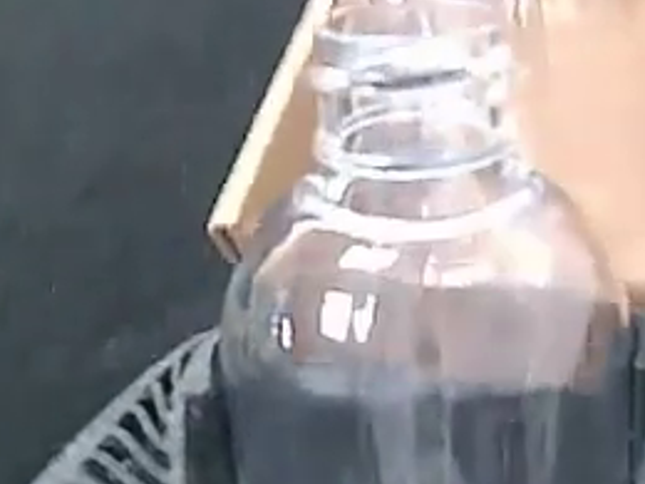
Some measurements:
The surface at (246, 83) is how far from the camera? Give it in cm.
32.9 cm
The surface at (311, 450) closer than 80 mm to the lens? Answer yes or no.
no
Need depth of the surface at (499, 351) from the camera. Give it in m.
0.105 m
